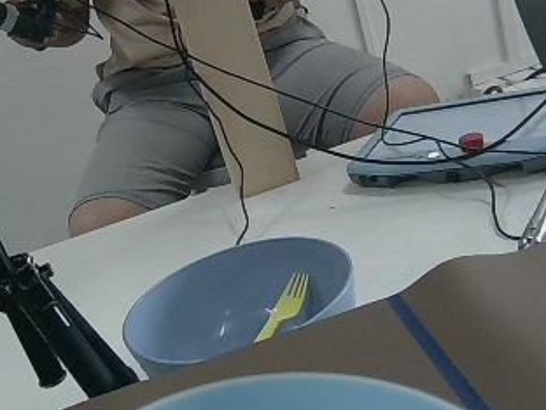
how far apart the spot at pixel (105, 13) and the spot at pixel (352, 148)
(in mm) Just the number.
580
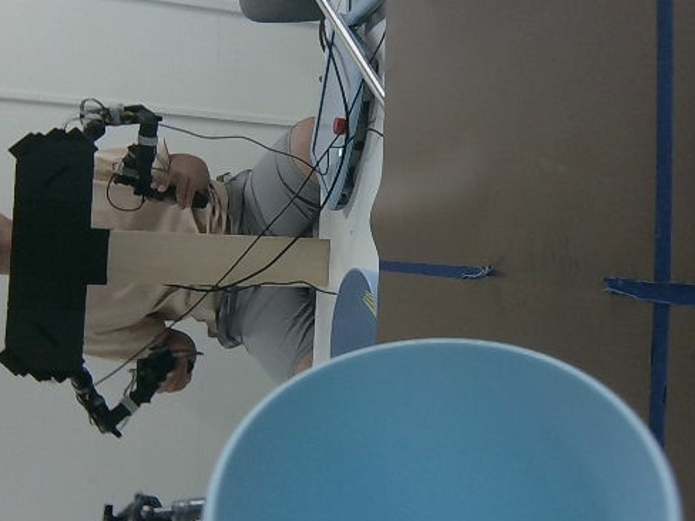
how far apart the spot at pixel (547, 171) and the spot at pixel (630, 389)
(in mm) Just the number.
138
